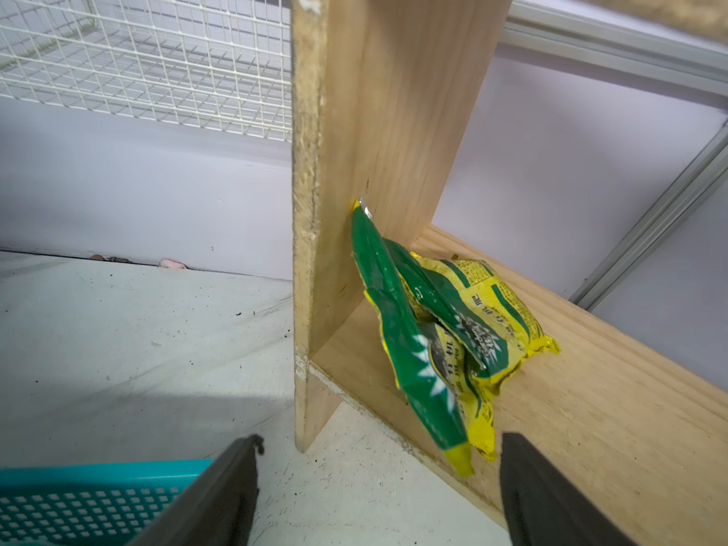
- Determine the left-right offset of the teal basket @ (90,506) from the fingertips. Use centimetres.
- 23.7 centimeters left
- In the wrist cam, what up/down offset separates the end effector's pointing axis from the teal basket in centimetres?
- 18.8 centimeters down
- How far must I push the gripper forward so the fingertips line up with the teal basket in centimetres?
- ~8.7 centimeters
